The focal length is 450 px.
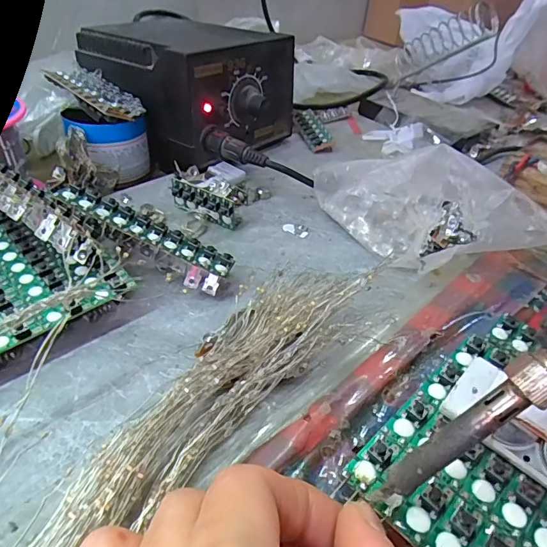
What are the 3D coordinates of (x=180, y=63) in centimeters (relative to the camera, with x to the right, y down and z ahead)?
(-5.9, -13.3, 28.4)

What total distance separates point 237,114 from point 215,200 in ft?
0.325

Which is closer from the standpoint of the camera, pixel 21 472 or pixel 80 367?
pixel 21 472

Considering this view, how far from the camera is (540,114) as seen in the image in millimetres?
520

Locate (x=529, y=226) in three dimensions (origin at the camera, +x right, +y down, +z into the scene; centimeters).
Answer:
(14.1, -2.6, 24.8)

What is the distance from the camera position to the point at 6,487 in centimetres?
15.5

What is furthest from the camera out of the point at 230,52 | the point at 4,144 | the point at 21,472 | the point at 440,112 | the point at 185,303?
the point at 440,112

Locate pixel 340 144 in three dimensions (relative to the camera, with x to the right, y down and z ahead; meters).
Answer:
(0.060, -0.116, 0.403)

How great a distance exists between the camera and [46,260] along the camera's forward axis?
8.46 inches

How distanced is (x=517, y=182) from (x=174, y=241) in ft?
0.773

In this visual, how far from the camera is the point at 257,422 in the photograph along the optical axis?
0.183 m

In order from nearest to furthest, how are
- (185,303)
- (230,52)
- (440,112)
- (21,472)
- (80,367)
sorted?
(21,472)
(80,367)
(185,303)
(230,52)
(440,112)

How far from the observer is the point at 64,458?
0.164 metres

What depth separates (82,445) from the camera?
0.169m

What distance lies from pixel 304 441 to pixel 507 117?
45.9 centimetres

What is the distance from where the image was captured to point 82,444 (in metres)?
0.169

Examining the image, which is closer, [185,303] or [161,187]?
[185,303]

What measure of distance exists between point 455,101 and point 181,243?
413 millimetres

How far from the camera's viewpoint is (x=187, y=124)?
308 mm

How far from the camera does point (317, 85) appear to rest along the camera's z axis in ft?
1.440

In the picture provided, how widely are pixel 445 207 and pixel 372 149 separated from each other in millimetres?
117

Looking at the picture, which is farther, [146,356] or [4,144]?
[4,144]

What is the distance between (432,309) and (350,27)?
2.046 feet
